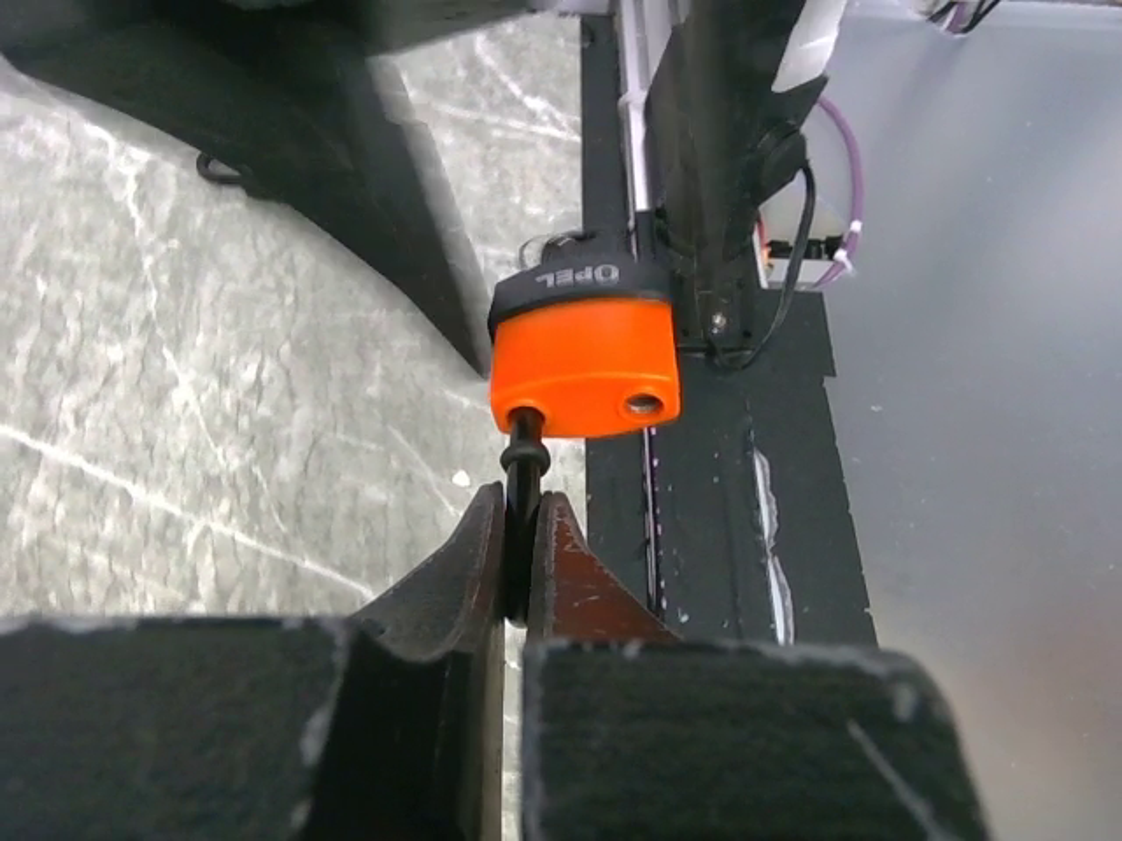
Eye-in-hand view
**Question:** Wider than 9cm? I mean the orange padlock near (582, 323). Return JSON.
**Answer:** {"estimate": false}

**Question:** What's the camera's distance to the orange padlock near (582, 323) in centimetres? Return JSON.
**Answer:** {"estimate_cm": 15.1}

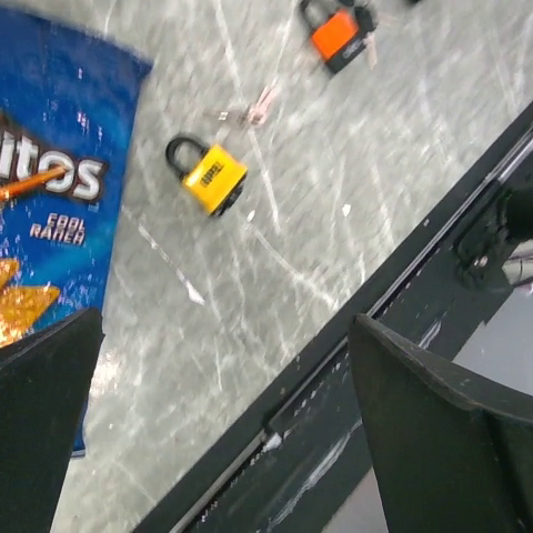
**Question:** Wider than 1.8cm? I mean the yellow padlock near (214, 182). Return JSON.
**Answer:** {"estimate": true}

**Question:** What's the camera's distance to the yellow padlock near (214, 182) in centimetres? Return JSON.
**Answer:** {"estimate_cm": 35.0}

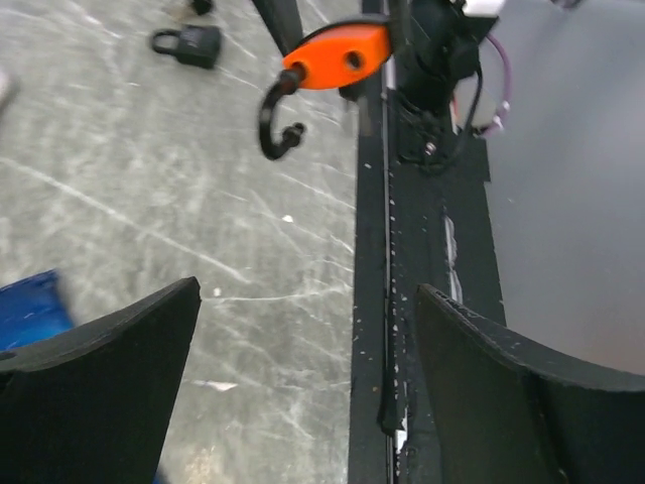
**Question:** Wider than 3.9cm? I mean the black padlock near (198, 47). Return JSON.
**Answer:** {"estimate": true}

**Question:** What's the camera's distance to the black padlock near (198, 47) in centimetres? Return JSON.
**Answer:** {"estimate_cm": 48.2}

